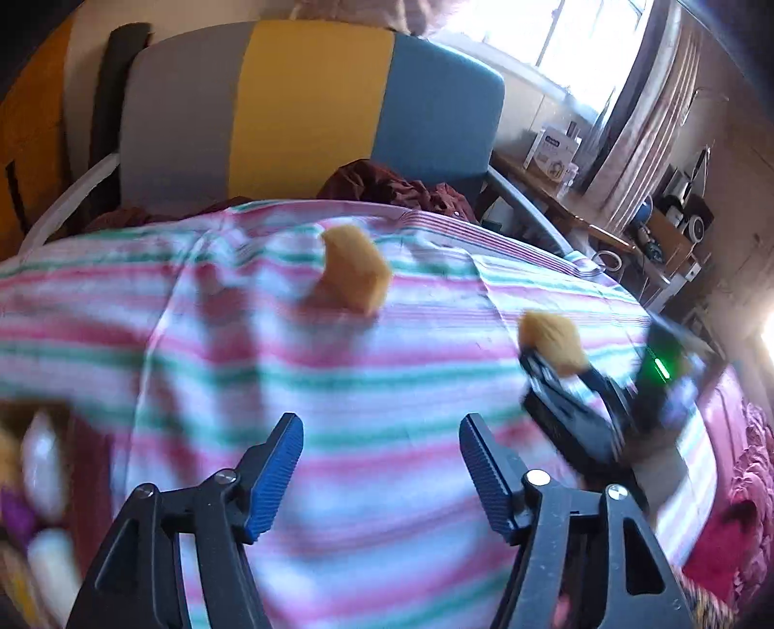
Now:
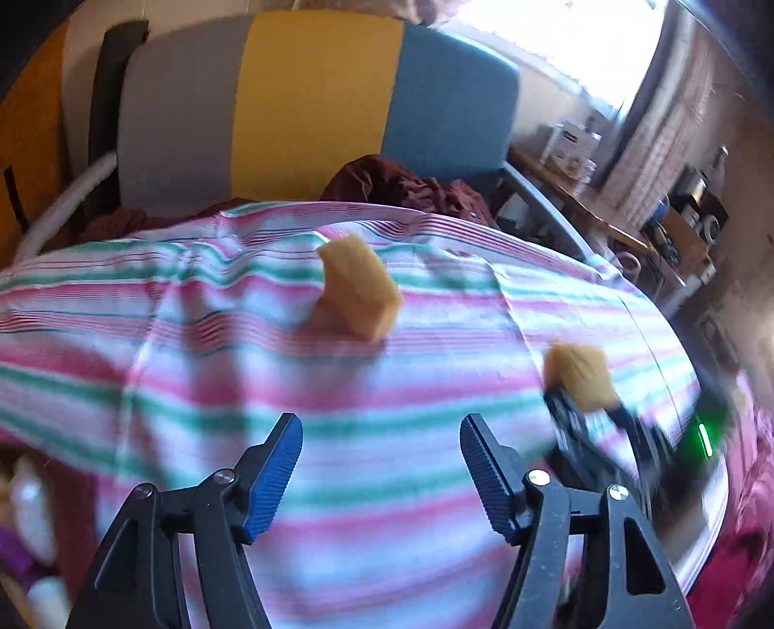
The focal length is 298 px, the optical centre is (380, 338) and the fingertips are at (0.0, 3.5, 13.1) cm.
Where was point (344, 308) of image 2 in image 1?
[342, 287]
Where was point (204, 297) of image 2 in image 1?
[217, 277]
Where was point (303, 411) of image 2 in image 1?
[309, 369]
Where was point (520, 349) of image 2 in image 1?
[498, 325]
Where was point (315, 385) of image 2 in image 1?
[319, 348]
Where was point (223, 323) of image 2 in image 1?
[236, 298]
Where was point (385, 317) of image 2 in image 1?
[377, 295]
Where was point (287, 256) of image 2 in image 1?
[291, 243]
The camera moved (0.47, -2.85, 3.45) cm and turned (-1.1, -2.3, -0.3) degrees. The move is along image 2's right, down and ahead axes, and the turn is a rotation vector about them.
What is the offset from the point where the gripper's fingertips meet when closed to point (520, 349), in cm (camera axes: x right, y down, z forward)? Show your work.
Match in image 1: (498, 325)
Lens distortion: small
Without the rotation = (498, 325) rotated by (1.1, 2.3, 0.3) degrees = (512, 320)
Shift in y = 320 - 349 = -29 px
Pixels from centre = 320 - 338 = -18 px
Depth = (focal length * move down - pixels from centre * move ahead) / shift = (298 * (-2.85) - (-18) * 3.45) / (-29) = (-849.3 - (-62.1)) / (-29) = -787.2 / (-29) = 27.1 cm
Right of the camera ≈ 13.8 cm
Down from the camera ≈ 1.1 cm
From the fingertips = (right, down, depth) - fingertips = (13.8, 1.1, 27.1) - (0.0, 3.5, 13.1) = (13.8, -2.4, 14.0) cm
Would the fingertips close on that exact spot? no
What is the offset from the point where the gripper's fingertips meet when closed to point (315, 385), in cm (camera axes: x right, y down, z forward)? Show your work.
Match in image 1: (319, 348)
Lens distortion: small
Without the rotation = (319, 348) rotated by (1.1, 2.3, 0.3) degrees = (331, 342)
Shift in y = 342 - 385 = -43 px
Pixels from centre = 342 - 338 = 4 px
Depth = (focal length * move down - pixels from centre * move ahead) / shift = (298 * (-2.85) - 4 * 3.45) / (-43) = (-849.3 - 13.8) / (-43) = -863.1 / (-43) = 20.1 cm
Right of the camera ≈ -4.5 cm
Down from the camera ≈ 3.3 cm
From the fingertips = (right, down, depth) - fingertips = (-4.5, 3.3, 20.1) - (0.0, 3.5, 13.1) = (-4.5, -0.2, 7.0) cm
Would the fingertips close on that exact spot? no
